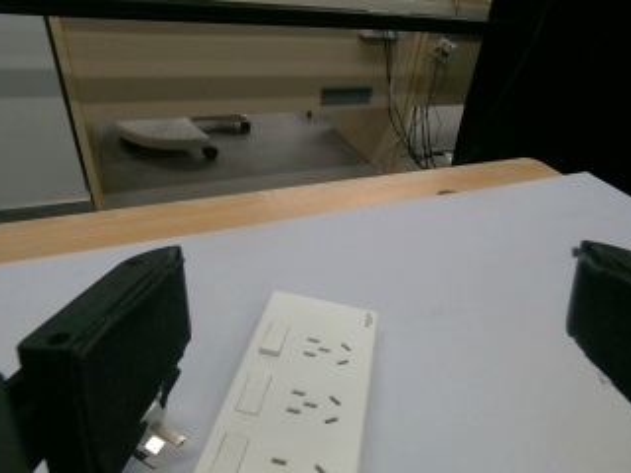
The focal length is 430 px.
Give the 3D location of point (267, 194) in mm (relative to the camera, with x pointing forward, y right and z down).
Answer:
(540, -60, -53)

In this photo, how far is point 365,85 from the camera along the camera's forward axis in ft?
5.316

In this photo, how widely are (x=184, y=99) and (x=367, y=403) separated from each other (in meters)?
1.309

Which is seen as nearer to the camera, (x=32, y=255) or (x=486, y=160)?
(x=32, y=255)

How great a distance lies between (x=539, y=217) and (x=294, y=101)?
3.879 ft

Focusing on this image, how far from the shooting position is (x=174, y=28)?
125.9 cm

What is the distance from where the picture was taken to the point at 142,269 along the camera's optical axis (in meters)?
0.082

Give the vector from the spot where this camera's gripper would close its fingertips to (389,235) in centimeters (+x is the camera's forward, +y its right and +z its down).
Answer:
(34.7, 6.6, -0.9)

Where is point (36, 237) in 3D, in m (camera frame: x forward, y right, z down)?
(0.428, -0.273, 0.001)

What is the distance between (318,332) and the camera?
0.310 metres

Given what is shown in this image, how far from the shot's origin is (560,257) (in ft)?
1.515

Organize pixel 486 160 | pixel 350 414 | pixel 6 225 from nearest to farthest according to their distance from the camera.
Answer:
1. pixel 350 414
2. pixel 6 225
3. pixel 486 160

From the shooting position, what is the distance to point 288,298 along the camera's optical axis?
0.334m

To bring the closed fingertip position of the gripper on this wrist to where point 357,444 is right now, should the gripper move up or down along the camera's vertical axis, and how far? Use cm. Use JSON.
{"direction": "down", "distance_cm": 11.3}

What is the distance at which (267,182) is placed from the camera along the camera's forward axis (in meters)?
1.766

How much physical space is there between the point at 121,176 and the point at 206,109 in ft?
1.630

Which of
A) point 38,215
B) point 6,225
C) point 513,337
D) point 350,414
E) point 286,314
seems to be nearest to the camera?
point 350,414

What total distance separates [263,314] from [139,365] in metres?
0.249

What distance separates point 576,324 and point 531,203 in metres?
0.527

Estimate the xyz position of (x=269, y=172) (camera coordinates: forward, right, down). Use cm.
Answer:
(183.1, -19.4, -27.2)

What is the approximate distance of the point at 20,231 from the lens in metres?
0.433

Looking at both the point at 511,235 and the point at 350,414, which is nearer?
the point at 350,414

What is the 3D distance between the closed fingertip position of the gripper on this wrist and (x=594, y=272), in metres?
0.051

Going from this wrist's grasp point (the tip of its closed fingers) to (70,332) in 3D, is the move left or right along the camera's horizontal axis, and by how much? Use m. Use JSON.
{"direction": "left", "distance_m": 0.049}

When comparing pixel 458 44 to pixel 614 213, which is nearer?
pixel 614 213

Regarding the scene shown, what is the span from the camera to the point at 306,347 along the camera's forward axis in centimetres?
29.8

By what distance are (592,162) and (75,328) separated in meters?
1.432
